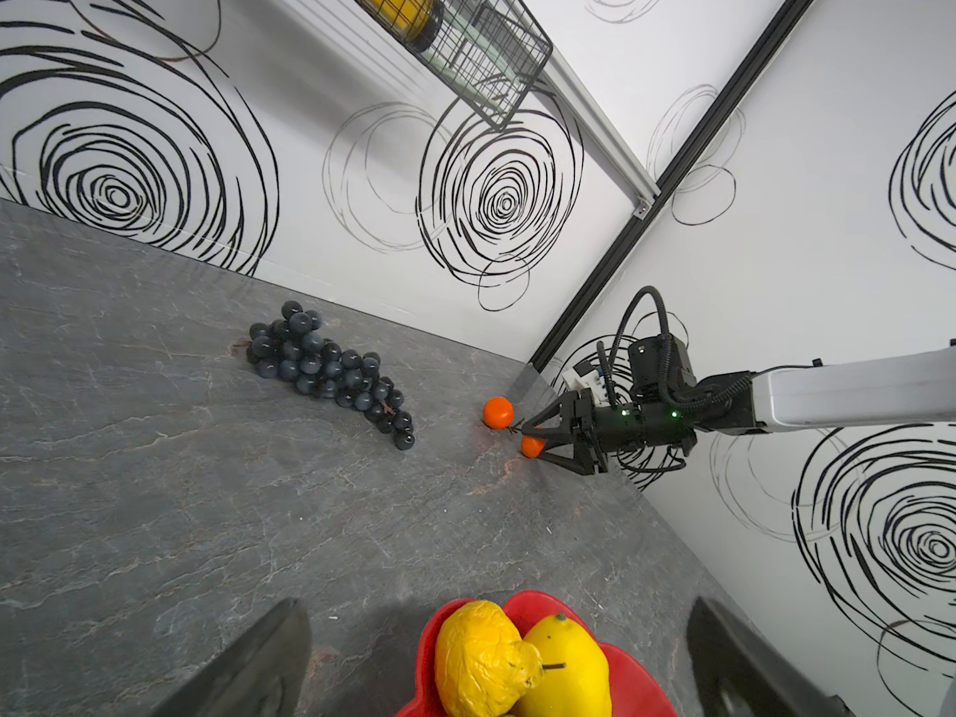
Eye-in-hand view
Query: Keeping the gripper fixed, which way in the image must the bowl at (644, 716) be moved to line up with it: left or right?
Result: left
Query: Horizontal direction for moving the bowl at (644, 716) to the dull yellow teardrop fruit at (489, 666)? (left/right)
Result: left
